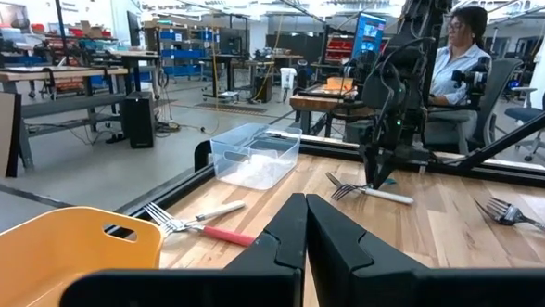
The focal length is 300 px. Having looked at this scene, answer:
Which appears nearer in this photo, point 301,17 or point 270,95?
point 301,17

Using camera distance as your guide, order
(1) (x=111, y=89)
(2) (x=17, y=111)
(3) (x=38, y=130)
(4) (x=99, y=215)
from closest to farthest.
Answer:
(4) (x=99, y=215), (2) (x=17, y=111), (3) (x=38, y=130), (1) (x=111, y=89)

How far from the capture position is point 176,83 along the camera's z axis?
586.7 cm

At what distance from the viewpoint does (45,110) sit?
9.742 ft

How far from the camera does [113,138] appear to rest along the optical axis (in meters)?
3.668

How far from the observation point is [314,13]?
488.1cm

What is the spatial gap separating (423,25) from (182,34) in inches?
215.22

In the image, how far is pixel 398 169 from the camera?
0.697m

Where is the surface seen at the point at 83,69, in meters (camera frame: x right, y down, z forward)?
(-2.033, -0.909, 3.267)

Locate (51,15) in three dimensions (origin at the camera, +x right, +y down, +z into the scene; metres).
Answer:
(-2.931, -1.832, 4.029)

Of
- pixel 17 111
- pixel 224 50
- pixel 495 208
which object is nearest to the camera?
pixel 495 208

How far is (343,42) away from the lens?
3144mm

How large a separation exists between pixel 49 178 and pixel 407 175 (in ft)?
9.771

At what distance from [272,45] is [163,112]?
7.177 feet

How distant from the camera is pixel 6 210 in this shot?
211.0 centimetres

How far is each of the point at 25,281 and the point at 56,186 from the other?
2.665 meters

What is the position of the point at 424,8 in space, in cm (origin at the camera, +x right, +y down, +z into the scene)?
(30.1, -28.5, 58.2)

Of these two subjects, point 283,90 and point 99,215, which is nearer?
point 99,215

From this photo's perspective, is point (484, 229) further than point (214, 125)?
No

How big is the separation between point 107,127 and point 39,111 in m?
1.070

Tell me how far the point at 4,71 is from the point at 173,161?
164.3cm

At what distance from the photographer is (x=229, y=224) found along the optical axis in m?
0.453

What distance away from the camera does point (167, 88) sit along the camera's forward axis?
575.1cm
